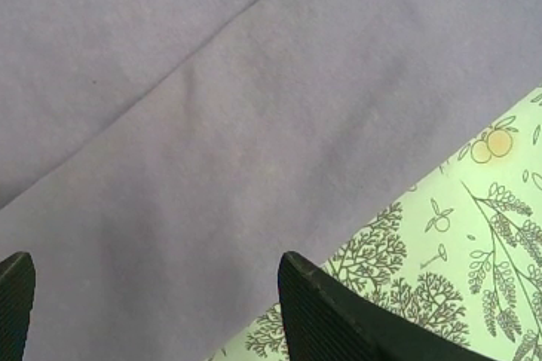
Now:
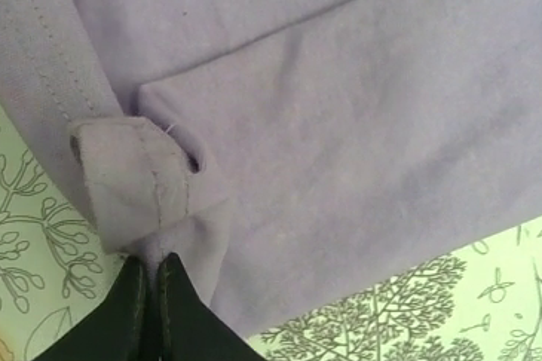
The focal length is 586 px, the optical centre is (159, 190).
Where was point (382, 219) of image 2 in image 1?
[317, 192]
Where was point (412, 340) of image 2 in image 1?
[378, 289]
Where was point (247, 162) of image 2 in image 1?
[184, 180]
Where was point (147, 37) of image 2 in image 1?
[73, 108]
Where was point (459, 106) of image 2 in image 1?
[347, 78]
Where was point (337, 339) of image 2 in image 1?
hidden
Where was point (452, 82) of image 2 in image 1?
[332, 61]
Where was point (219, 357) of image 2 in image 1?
on the gripper
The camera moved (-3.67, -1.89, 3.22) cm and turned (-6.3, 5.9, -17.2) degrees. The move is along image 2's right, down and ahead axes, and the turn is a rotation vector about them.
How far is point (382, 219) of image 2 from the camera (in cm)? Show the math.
Match in image 1: (317, 192)
Lens distortion: small
Without the rotation = (317, 192) rotated by (6.3, -5.9, 17.2) degrees = (257, 166)
Disparity in x = 257 - 382 = -125 px
Pixels from centre = 257 - 159 = 98 px
Depth = (focal length · move right - pixels from centre · move ahead) / disparity = (586 · (-3.67) - 98 · 3.22) / (-125) = (-2150.62 - 315.56) / (-125) = -2466.18 / (-125) = 19.7 cm
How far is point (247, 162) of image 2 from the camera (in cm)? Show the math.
Match in image 1: (184, 180)
Lens distortion: small
Without the rotation = (184, 180) rotated by (6.3, -5.9, 17.2) degrees = (136, 115)
Disparity in x = 136 - 247 = -111 px
Pixels from centre = 136 - 159 = -23 px
Depth = (focal length · move right - pixels from centre · move ahead) / disparity = (586 · (-3.67) - (-23) · 3.22) / (-111) = (-2150.62 - (-74.06)) / (-111) = -2076.56 / (-111) = 18.7 cm
